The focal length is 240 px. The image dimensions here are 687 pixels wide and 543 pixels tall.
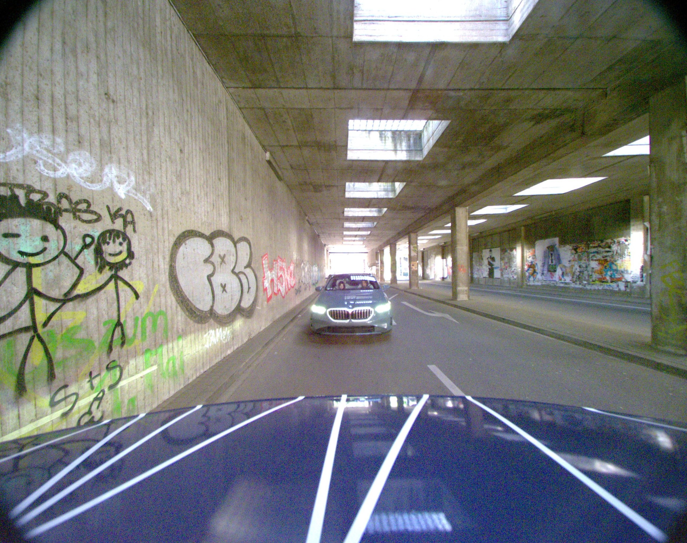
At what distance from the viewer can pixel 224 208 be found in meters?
4.41

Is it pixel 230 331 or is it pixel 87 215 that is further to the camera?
pixel 230 331

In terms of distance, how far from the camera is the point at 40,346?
1697mm

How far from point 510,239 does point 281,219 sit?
18.7 meters

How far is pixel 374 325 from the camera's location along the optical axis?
4970 mm

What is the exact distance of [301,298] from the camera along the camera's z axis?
12.2m

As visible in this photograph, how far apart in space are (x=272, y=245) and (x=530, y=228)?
1830cm

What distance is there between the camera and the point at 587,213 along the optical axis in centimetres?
1309

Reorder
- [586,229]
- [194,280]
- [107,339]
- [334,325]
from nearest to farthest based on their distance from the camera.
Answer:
[107,339] < [194,280] < [334,325] < [586,229]

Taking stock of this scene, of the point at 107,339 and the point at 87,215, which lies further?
the point at 107,339

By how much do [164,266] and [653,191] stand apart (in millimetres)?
7182

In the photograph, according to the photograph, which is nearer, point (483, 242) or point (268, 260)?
point (268, 260)

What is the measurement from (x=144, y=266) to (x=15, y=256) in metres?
1.04

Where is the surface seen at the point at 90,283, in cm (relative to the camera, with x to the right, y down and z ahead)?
(-216, 8, 205)

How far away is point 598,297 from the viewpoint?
1219 cm

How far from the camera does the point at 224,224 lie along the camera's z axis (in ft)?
14.3

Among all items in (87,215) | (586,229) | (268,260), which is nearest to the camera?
(87,215)

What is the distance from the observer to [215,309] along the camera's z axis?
13.1 ft

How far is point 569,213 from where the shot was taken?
1386cm

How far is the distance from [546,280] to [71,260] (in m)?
20.8

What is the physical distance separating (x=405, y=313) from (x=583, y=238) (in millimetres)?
12194

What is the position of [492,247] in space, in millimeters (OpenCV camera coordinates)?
(13172, -2384, 21470)

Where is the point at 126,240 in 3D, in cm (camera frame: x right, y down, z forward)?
(-216, -33, 239)
